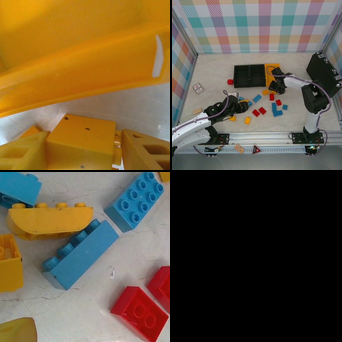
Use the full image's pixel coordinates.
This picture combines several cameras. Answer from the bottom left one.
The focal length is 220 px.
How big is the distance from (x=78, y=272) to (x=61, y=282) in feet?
0.049

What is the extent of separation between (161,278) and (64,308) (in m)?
0.100

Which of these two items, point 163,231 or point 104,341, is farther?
point 163,231

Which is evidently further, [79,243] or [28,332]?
[79,243]

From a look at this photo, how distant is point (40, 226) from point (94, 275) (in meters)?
0.074

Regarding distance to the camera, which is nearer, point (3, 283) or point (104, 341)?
point (3, 283)

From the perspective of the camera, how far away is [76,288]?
19.7 centimetres

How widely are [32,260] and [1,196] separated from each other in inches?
2.18

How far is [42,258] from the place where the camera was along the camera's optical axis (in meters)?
0.188

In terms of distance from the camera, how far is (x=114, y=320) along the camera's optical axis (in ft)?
0.688

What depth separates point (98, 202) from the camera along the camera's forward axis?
0.696 feet

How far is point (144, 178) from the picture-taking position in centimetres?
21.4

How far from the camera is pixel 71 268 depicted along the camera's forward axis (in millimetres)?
164

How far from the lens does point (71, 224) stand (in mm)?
166

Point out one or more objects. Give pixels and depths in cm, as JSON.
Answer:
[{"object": "long blue brick", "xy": [81, 254], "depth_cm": 16.7}, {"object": "blue eight-stud brick", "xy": [135, 199], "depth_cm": 20.1}]

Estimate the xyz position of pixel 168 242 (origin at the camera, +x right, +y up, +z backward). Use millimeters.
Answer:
(97, 17, -244)

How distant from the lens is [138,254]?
22.7 centimetres

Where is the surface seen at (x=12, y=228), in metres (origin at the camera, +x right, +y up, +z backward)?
(-0.056, 0.022, -0.175)
